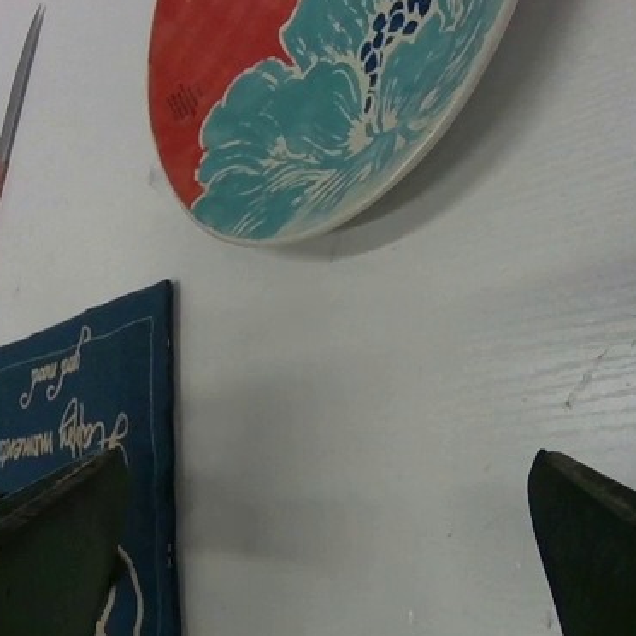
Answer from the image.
In the pointing direction, the distance still to close between the jaws and the navy cloth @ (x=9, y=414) is 218 millimetres.
Only counting the approach direction, the plate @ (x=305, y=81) is forward of the fingertip plane by 197 millimetres.
Measured left/right from the fingertips, the navy cloth sits 235 millimetres left.
Taken left-right from the claw, the plate is located 9 millimetres left.
